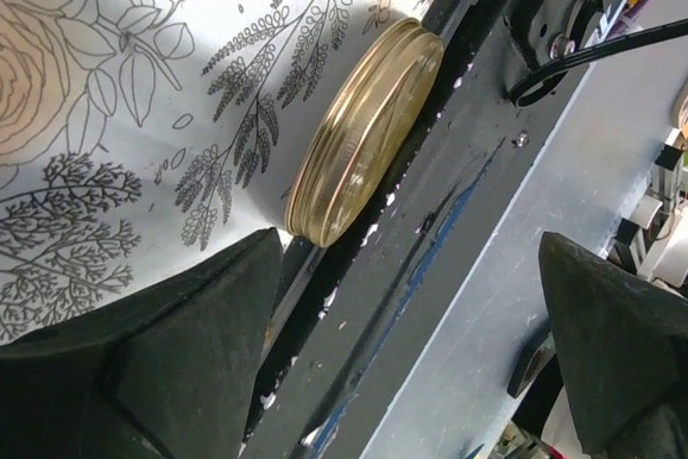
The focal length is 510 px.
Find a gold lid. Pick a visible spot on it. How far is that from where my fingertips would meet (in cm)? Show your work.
Where the fingertips would meet: at (408, 243), depth ≈ 14.9 cm
Gold lid: at (380, 99), depth ≈ 14.2 cm
Ahead = object depth - fingertip depth = 14.2 - 14.9 = -0.7 cm
Right of the fingertips ≈ -0.8 cm
Down from the fingertips ≈ -4.1 cm
Total distance = √(ahead² + right² + down²) = √((-0.7)² + (-0.8)² + (-4.1)²) = 4.2 cm
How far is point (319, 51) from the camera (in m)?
0.154
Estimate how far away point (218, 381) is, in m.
0.099
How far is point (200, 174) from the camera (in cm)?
14.1
